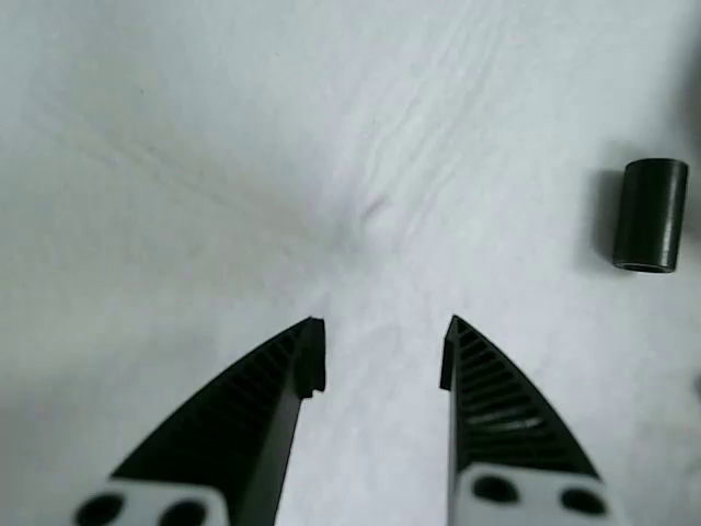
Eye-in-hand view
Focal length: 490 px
The lone sleeve at pixel x=648, y=214 has a depth from the camera of 0.162 m.
The camera sees the spot at pixel x=521, y=378 at a depth of 0.104 m.
Looking at the spot at pixel x=26, y=146 and the spot at pixel x=484, y=502, the one further back is the spot at pixel x=26, y=146.
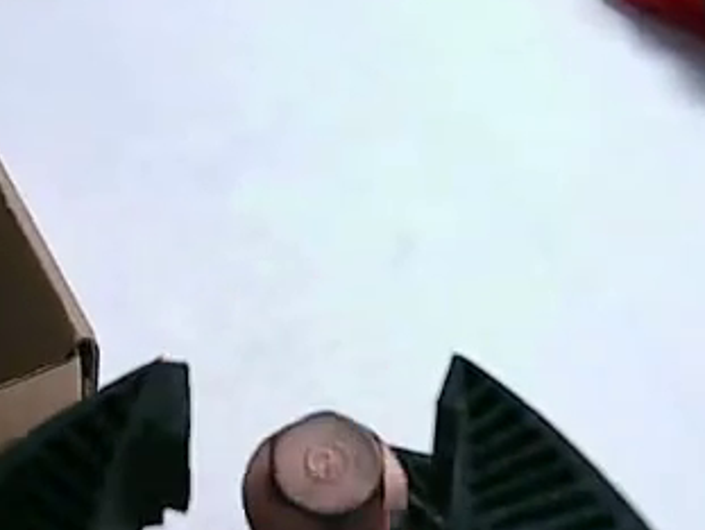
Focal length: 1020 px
The spot at pixel x=411, y=112 has a depth from the camera of 0.420 m.
The camera sees the spot at pixel x=703, y=218 at a depth of 0.406 m.
Looking at the spot at pixel x=406, y=395 and the spot at pixel x=227, y=168, the one further back is the spot at pixel x=227, y=168.
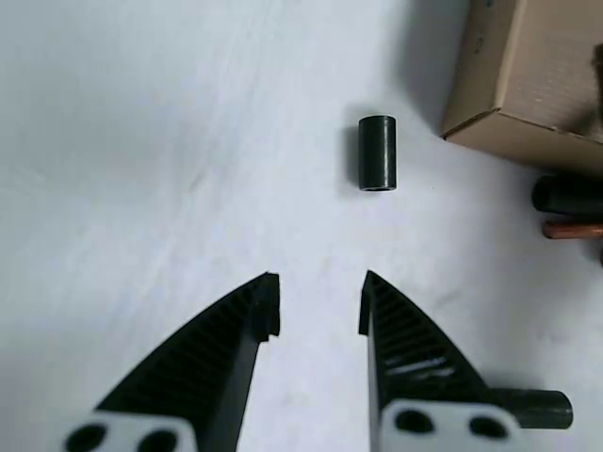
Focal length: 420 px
The white table at pixel x=141, y=141 has a depth from the camera of 0.217 m.
The camera sees the black sleeve at pixel x=378, y=154 at a depth of 0.211 m.
Looking at the spot at pixel x=543, y=320 and the spot at pixel x=437, y=372, the one further back is the spot at pixel x=543, y=320.
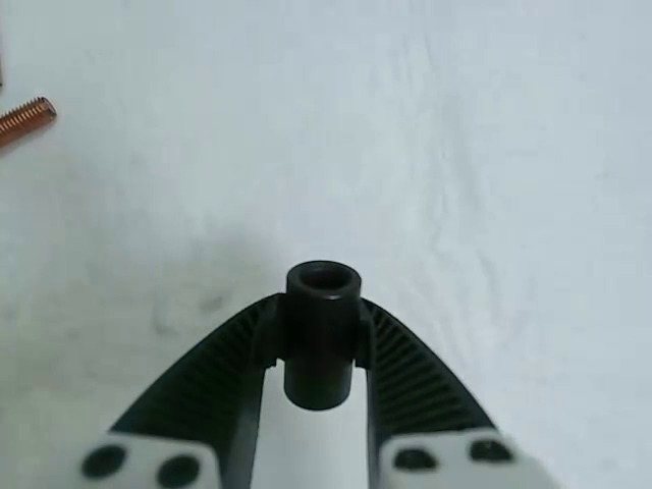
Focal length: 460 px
The black sleeve at pixel x=321, y=295 has a depth from the camera of 0.115 m.
The camera sees the spot at pixel x=409, y=346 at a depth of 0.110 m.
Looking at the spot at pixel x=234, y=428 and the spot at pixel x=229, y=69, the one further back is the spot at pixel x=229, y=69.
